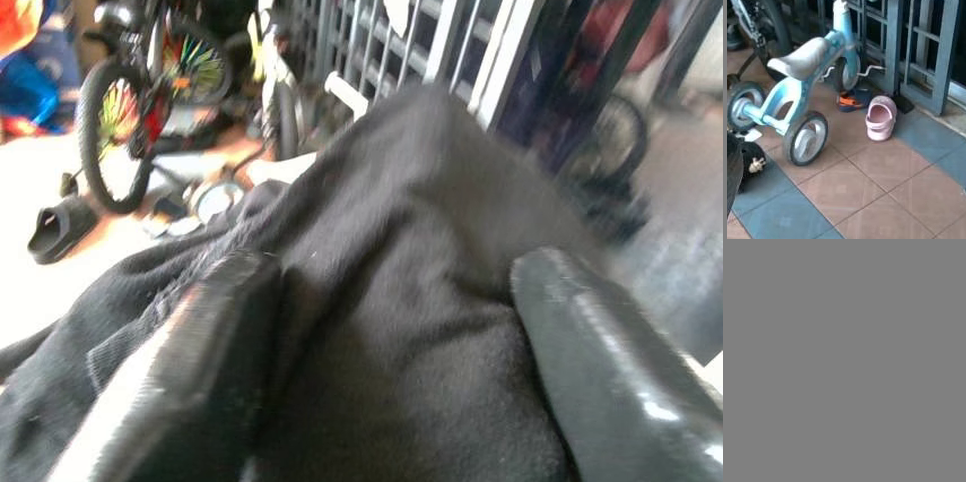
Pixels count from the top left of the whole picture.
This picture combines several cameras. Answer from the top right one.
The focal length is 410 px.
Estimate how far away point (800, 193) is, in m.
1.20
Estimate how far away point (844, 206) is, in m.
1.15
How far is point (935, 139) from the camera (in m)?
1.34
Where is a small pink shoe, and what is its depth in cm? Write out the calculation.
Location: (879, 116)
Opposite edges: (874, 141), (886, 96)
Span in pixels = sqrt((886 - 874)^2 + (141 - 96)^2) = 47 px
Physical span ≈ 16.1 cm
Depth = focal length * physical span / span in pixels = 410 * 16.1 / 47 = 140.4 cm
